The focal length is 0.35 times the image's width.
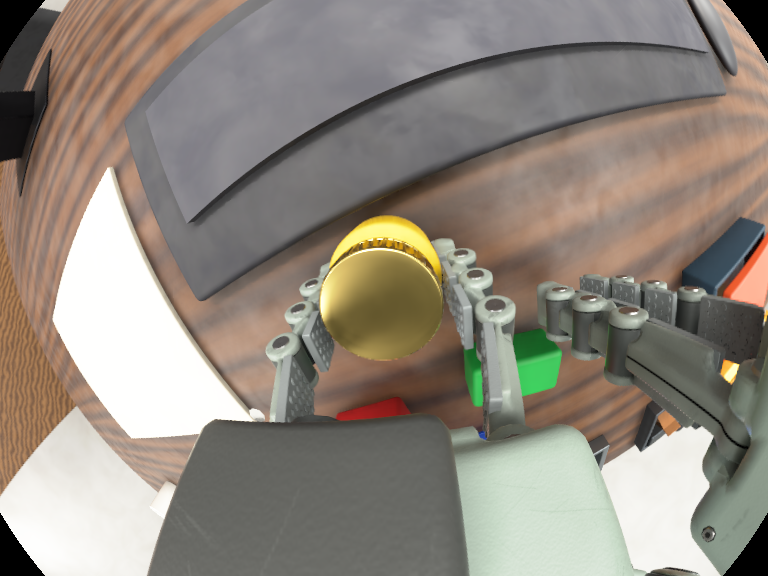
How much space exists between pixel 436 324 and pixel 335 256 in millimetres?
56

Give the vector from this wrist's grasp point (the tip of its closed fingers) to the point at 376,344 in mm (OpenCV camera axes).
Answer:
(-6, 27, -45)

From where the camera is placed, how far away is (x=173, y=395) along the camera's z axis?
0.227 metres

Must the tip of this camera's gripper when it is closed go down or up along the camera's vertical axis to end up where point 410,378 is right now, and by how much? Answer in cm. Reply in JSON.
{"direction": "down", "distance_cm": 7.4}

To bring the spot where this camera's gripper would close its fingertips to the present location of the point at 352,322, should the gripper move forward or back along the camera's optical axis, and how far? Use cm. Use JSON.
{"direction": "back", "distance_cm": 4.8}

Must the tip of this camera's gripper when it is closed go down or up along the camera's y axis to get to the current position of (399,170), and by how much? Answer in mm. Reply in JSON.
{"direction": "up", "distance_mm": 57}

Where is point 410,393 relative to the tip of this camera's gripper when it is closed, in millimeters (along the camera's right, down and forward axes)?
(19, 90, 55)

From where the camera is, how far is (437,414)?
0.213 m

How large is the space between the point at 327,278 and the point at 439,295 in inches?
1.61

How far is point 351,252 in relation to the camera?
9.3 centimetres

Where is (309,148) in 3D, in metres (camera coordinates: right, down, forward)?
(-0.040, -0.075, 0.127)

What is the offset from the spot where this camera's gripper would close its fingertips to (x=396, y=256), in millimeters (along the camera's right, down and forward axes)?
(1, -7, -58)

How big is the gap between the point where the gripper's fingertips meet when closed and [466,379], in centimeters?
10.0

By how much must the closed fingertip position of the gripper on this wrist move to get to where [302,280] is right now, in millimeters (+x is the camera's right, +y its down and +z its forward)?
(-57, -1, 25)

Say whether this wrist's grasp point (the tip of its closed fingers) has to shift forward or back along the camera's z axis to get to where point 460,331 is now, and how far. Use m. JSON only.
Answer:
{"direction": "back", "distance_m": 0.042}

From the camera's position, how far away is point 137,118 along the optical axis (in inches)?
4.48

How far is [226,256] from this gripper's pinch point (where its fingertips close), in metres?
0.106

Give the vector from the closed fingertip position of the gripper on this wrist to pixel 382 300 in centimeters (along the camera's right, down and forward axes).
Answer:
(-0.3, 0.9, -5.2)

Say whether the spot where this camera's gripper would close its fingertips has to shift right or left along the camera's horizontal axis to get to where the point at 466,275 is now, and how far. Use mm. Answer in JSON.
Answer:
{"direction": "right", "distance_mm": 33}

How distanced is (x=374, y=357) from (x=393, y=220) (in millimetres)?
67
